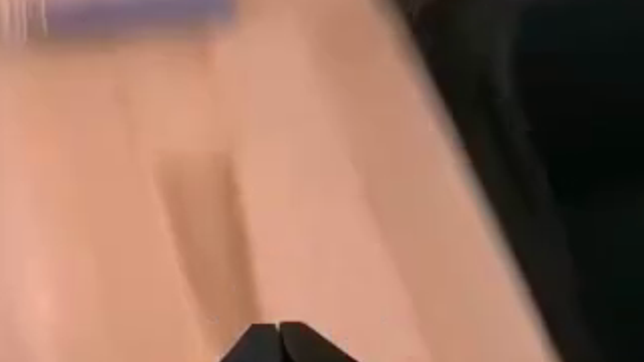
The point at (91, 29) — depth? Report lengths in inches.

10.1 inches

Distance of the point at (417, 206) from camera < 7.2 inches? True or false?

false

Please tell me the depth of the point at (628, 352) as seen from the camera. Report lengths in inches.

10.4 inches

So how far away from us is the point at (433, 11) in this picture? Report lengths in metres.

0.316 metres

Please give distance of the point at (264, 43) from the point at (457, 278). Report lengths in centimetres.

12.4 centimetres

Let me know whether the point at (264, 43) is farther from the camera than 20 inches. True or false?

false

